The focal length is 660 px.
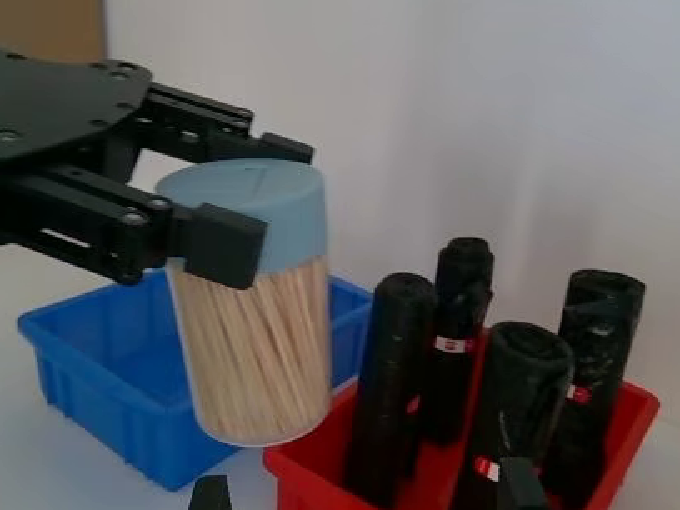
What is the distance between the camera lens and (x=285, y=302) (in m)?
0.187

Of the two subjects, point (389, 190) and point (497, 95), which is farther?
point (389, 190)

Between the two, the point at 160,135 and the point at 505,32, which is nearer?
the point at 160,135

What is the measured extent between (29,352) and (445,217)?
1.302ft

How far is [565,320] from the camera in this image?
1.339 feet

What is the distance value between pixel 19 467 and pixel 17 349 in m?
0.147

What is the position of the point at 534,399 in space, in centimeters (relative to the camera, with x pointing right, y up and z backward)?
(9.6, -7.1, -31.9)

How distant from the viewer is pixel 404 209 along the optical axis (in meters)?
0.674

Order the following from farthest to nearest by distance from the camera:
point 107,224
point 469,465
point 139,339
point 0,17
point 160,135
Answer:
point 0,17
point 139,339
point 469,465
point 160,135
point 107,224

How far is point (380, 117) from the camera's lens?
0.661 metres

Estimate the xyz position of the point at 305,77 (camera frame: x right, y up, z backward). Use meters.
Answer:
(-0.036, 0.188, -0.706)

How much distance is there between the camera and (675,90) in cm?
48.9

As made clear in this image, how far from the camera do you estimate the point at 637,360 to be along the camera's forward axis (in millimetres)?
561

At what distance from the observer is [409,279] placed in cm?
38.0

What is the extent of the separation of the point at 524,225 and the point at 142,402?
1.201 feet

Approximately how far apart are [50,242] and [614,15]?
1.565 feet

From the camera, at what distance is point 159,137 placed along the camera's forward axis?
22.6 cm

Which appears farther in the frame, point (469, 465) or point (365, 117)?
point (365, 117)

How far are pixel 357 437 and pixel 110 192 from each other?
28.1cm

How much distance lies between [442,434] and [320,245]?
1.117 feet

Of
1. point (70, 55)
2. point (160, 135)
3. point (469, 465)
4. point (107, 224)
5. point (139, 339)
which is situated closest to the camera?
point (107, 224)

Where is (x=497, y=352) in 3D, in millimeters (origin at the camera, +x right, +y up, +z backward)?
(80, -49, -330)

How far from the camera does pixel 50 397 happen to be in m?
0.488
